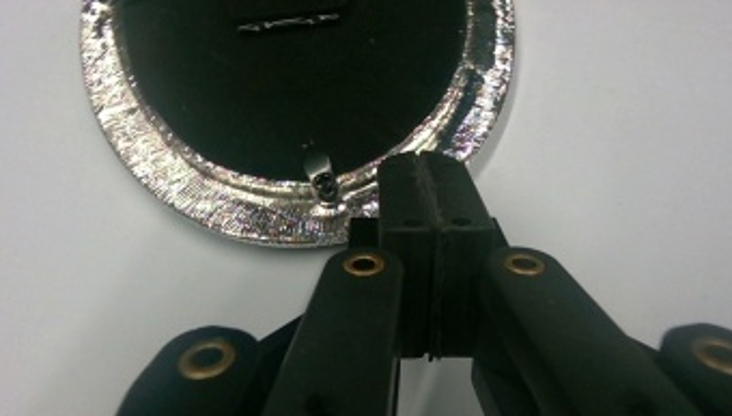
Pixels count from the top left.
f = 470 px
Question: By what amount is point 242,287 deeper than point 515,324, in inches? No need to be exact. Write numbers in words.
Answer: three inches

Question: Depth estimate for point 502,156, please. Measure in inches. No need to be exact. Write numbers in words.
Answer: six inches

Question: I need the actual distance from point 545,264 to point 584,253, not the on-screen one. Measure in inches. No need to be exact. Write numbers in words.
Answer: three inches

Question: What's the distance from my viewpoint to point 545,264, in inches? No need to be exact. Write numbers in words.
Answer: three inches

